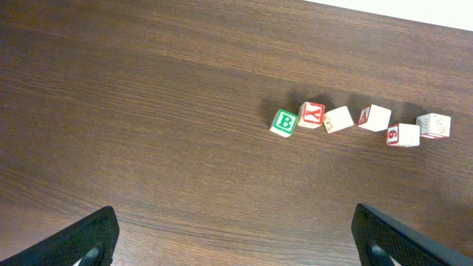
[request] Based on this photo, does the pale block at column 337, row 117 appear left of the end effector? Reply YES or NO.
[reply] NO
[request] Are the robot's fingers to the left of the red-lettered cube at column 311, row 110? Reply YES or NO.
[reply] YES
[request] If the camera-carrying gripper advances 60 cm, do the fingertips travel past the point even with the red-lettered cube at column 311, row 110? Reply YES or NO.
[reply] YES
